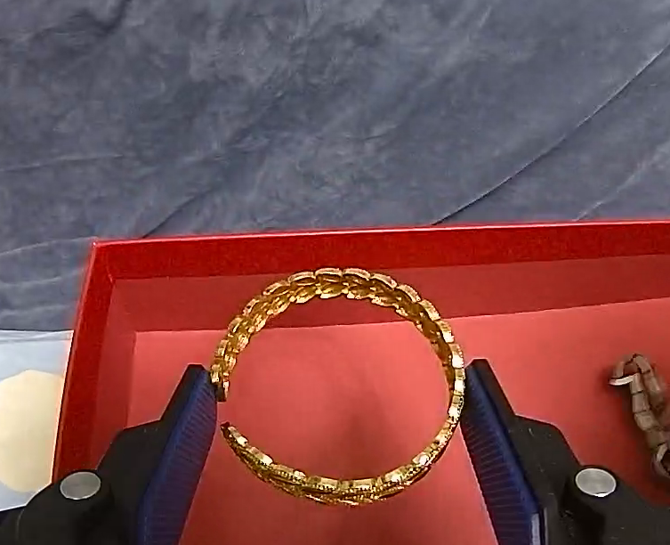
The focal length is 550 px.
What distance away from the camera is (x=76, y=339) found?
133mm

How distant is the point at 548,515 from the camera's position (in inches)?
2.61

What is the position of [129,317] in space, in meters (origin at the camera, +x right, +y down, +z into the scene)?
(-0.070, 0.016, 0.179)

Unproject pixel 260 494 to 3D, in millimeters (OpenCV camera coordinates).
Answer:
(-23, 69, 160)

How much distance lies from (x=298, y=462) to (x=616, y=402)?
0.12m

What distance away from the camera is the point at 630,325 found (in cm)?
20.1

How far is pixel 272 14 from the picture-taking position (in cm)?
51.9

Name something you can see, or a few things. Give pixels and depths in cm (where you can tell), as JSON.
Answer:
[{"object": "red box", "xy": [409, 244], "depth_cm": 16.7}, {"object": "gold woven bangle", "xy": [338, 386]}]

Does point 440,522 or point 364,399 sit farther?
point 364,399

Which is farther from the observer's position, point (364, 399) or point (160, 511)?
point (364, 399)

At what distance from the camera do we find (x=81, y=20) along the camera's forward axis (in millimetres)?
505

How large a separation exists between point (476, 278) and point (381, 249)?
0.126ft

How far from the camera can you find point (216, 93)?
570 millimetres

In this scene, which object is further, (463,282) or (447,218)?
(447,218)

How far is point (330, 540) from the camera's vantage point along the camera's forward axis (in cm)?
15.3

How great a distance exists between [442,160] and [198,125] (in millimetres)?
282

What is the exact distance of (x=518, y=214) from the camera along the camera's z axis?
2.160 feet

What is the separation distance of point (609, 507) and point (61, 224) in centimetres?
74.5
